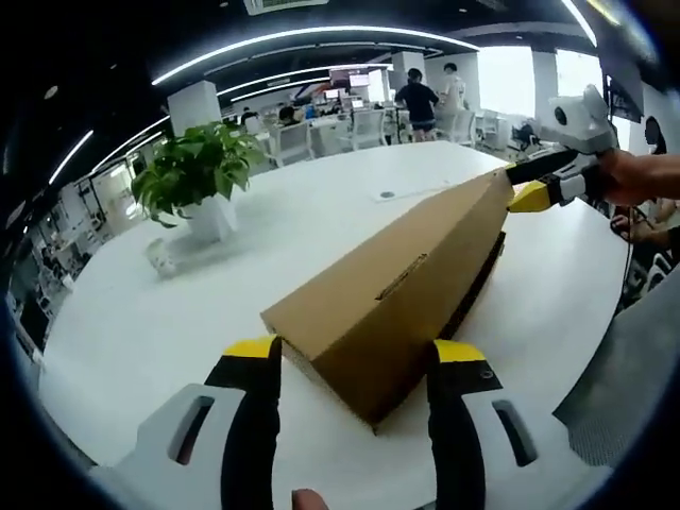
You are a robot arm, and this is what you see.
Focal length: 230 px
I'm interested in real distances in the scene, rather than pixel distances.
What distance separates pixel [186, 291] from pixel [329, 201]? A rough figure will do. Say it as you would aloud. four hundred thirty-one millimetres
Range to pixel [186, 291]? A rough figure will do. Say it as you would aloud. three hundred seventy-seven millimetres
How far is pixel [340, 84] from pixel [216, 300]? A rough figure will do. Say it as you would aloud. three thousand five hundred twenty millimetres
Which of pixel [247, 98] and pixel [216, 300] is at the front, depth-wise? pixel [216, 300]
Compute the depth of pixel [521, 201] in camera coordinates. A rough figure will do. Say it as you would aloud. one hundred seventy-three millimetres
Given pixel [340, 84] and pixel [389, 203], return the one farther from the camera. pixel [340, 84]
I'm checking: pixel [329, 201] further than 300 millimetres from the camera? yes
